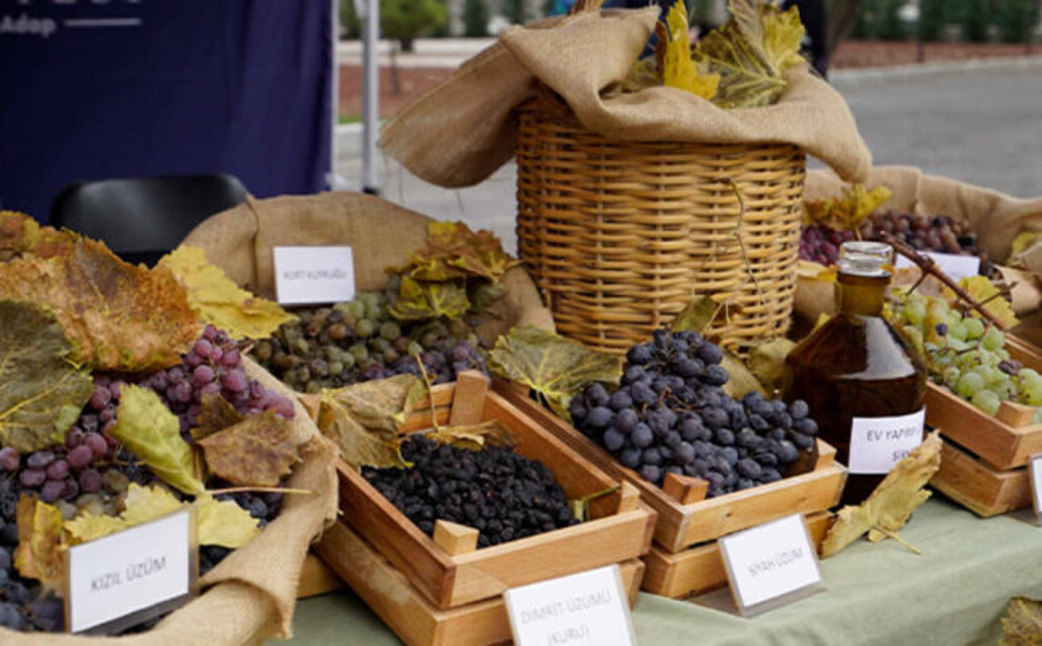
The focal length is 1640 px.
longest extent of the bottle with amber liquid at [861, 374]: 0.8 feet
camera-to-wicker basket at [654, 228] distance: 5.5 feet
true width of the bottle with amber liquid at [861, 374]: 0.4 feet
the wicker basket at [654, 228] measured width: 1.0 feet
